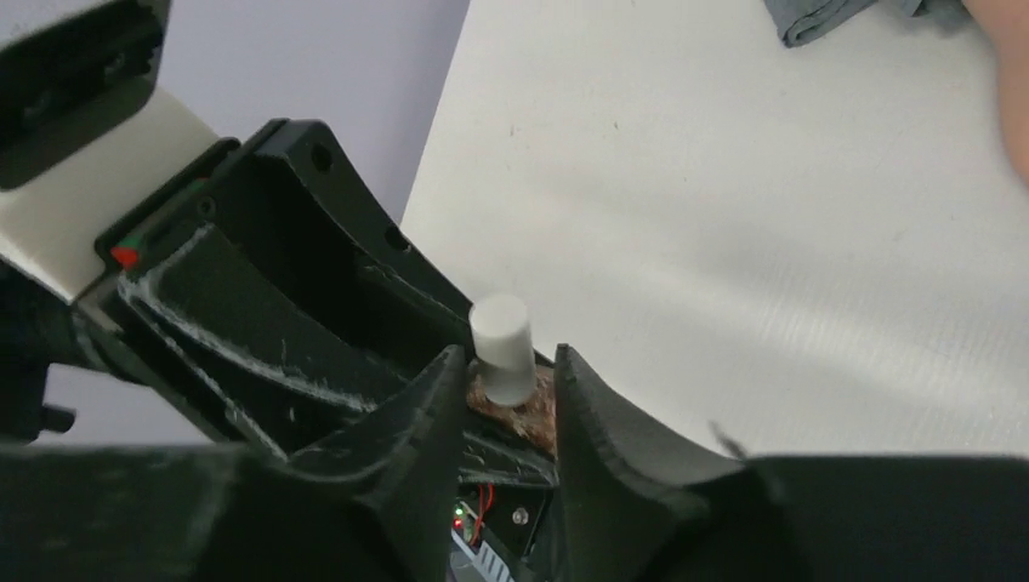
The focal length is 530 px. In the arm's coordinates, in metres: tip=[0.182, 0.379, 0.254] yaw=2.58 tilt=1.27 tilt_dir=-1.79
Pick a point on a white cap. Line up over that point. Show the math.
White cap: at (498, 318)
Where the gripper would land: (510, 357)
Gap right in the picture ≈ 0.009 m, after correcting for the viewing angle (in raw pixels, the point is left of the landing spot)
Gap up in the picture ≈ 0.009 m
Picture right, in the arm's axes = (cos(yaw), sin(yaw)) = (cos(2.58), sin(2.58)) = (-0.846, 0.533)
Picture up, in the arm's axes = (-sin(yaw), cos(yaw)) = (-0.533, -0.846)
Move = gap right · picture right + gap up · picture up = 0.009 · (-0.846, 0.533) + 0.009 · (-0.533, -0.846) = (-0.012, -0.003) m
Target = tip + move = (0.182, 0.379) + (-0.012, -0.003) = (0.170, 0.376) m
Distance to move = √((-0.012)² + (-0.003)²) = 0.012 m
Already lined up (within 0.02 m)? 0.012 < 0.02, so yes
